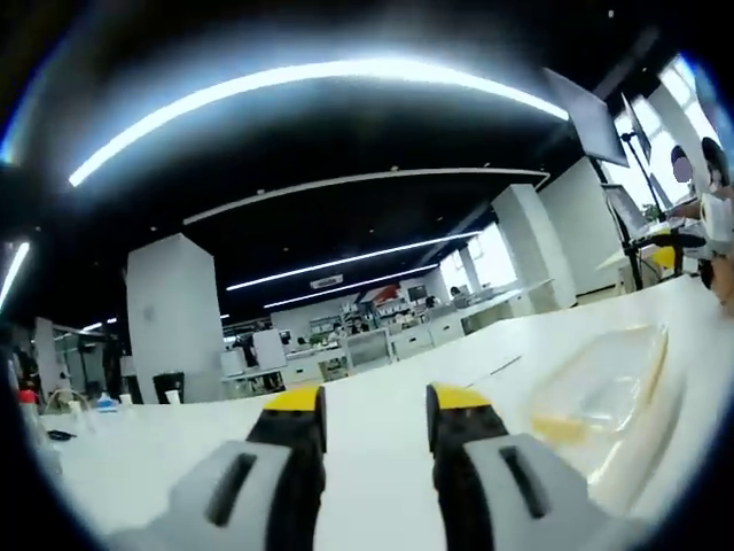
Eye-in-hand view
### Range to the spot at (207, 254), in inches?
126.3 inches

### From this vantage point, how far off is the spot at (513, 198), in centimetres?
401.9 centimetres

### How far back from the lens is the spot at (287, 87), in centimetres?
145.3 centimetres

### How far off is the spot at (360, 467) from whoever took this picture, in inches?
10.5 inches

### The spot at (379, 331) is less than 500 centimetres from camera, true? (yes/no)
yes

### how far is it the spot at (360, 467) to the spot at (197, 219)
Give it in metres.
3.259 metres

